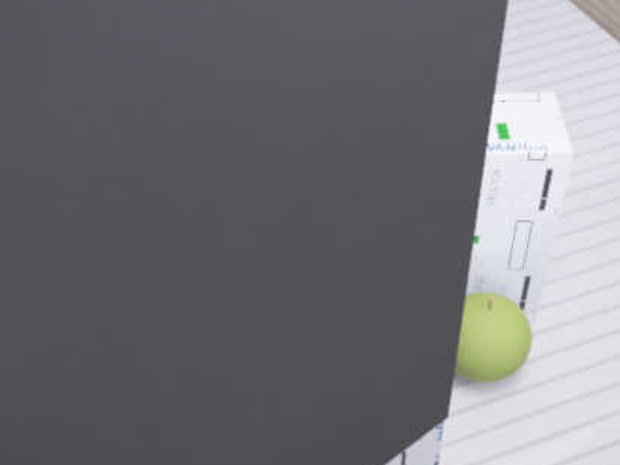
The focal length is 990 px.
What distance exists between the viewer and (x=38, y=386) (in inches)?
12.07

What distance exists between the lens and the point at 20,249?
272 millimetres

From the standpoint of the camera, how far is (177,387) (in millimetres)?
358

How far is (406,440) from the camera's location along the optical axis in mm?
521

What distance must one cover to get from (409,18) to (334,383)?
17.2 centimetres

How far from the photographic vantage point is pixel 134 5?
0.834 feet

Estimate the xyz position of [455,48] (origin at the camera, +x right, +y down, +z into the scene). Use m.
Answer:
(0.052, -0.066, 0.361)

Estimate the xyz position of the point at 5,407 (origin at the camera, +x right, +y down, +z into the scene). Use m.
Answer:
(-0.094, 0.054, 0.301)

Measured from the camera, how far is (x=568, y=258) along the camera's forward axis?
29.80 inches

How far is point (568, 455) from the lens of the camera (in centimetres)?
63.1

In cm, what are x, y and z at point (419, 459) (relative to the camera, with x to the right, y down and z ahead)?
(6.4, 13.3, 58.4)

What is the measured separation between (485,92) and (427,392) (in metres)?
0.18

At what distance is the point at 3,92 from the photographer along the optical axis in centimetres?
24.1

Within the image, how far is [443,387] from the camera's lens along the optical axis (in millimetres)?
516
